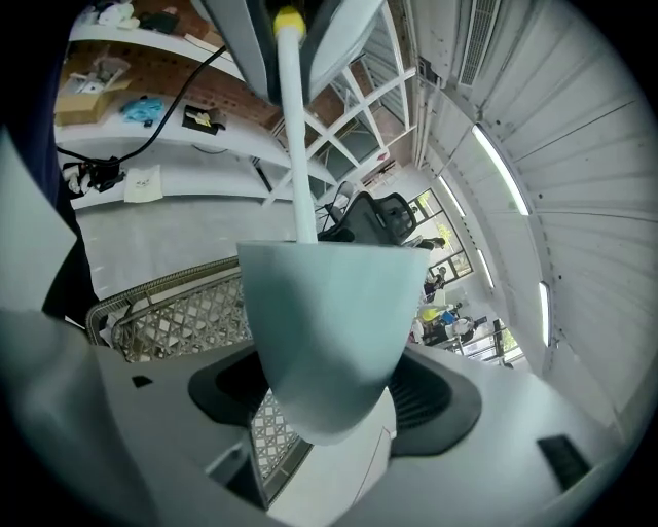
At which pixel can you see the cup, and how far away, in meters?
x=329, y=318, 0.060 m

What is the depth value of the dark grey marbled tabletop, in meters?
No dark grey marbled tabletop in view, so I can't say.

Guess how far the surface at x=211, y=265 is from the lens. Give it in meters.
The camera is 0.370 m from the surface at x=211, y=265.

